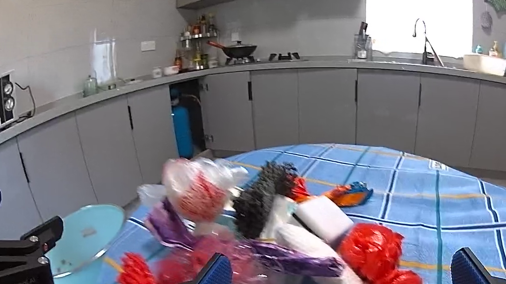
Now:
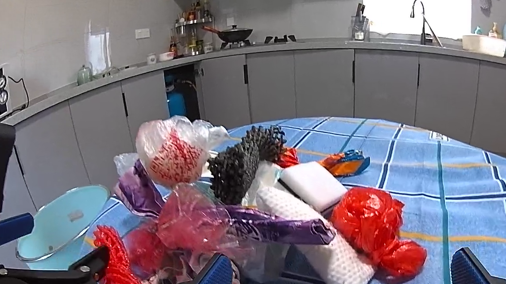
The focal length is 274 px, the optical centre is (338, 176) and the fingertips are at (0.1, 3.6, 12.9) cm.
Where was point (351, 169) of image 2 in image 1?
[356, 200]
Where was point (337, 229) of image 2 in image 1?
[345, 261]
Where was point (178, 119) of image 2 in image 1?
[203, 162]
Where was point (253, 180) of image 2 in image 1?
[269, 214]
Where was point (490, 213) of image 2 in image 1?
[481, 243]
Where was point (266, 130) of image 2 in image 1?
[279, 166]
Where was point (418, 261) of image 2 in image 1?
out of view
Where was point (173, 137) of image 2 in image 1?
[200, 178]
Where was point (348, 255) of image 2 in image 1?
[355, 283]
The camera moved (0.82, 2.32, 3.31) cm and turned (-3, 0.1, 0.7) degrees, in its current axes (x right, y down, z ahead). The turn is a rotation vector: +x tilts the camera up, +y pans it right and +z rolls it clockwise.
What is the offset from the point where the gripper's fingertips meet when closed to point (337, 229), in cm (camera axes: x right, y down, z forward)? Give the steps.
Match in image 1: (345, 261)
Lens distortion: too large to triangulate
Depth by eye: about 22.4 cm
Right of the camera = (x - centre x) * depth / focal length = (337 - 338) * 22.4 / 274 = -0.1 cm
Down from the camera = (y - centre y) * depth / focal length = (229 - 176) * 22.4 / 274 = 4.3 cm
Offset = (right, down, depth) - fingertips = (-0.1, 4.3, 22.4) - (0.1, 3.6, 12.9) = (-0.2, 0.7, 9.5) cm
Between the fingers? no
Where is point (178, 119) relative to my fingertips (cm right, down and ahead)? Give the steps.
Match in image 1: (203, 162)
Lens distortion: too large to triangulate
Depth by eye: about 19.1 cm
Right of the camera: about -12.9 cm
Down from the camera: about -4.6 cm
Offset = (right, down, depth) - fingertips = (-12.9, -4.6, 19.1) - (0.1, 3.6, 12.9) = (-13.0, -8.2, 6.2) cm
Between the fingers? no
